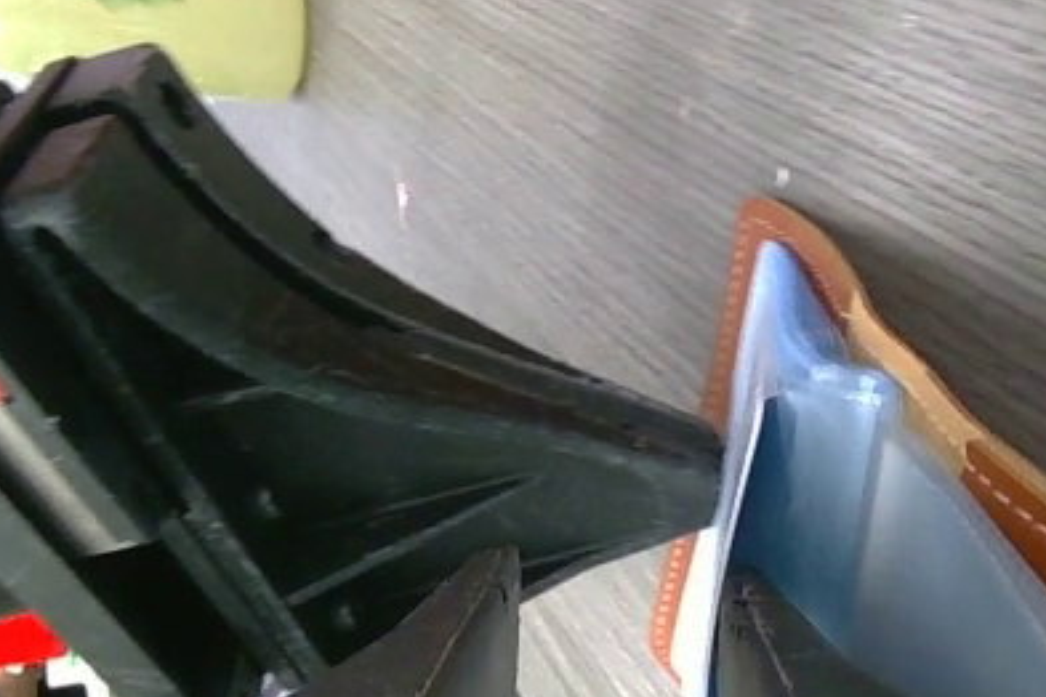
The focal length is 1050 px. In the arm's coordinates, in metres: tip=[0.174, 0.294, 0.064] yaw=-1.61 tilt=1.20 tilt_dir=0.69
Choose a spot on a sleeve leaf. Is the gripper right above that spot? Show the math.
Sleeve leaf: pixel (829, 522)
Going straight down, the gripper lands at: (873, 547)
Offset right in the picture ≈ 0.022 m (measured parallel to the ground, though from here the point appears left of the landing spot)
Offset up in the picture ≈ 0.010 m
Picture right, in the arm's axes = (cos(yaw), sin(yaw)) = (cos(-1.61), sin(-1.61)) = (-0.039, -0.999)
Picture up, in the arm's axes = (-sin(yaw), cos(yaw)) = (0.999, -0.039)
Move = offset right × picture right + offset up × picture up = 0.022 × (-0.039, -0.999) + 0.010 × (0.999, -0.039) = (0.009, -0.022) m
Goal = tip + move = (0.174, 0.294) + (0.009, -0.022) = (0.183, 0.272) m
Length of the move = √(0.009² + (-0.022)²) = 0.024 m
Lined up (within 0.02 m)? 0.024 ≥ 0.02, so no
